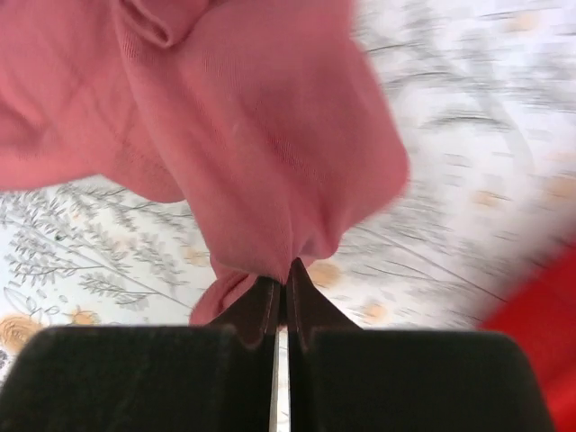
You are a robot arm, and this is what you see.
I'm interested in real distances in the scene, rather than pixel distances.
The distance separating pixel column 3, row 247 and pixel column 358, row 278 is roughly 24 centimeters.
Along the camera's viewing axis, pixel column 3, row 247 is 23 centimeters out.
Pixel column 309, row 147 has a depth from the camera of 16 centimeters.
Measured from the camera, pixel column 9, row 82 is 18 centimeters away.
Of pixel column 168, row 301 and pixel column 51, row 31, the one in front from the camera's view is pixel column 51, row 31.
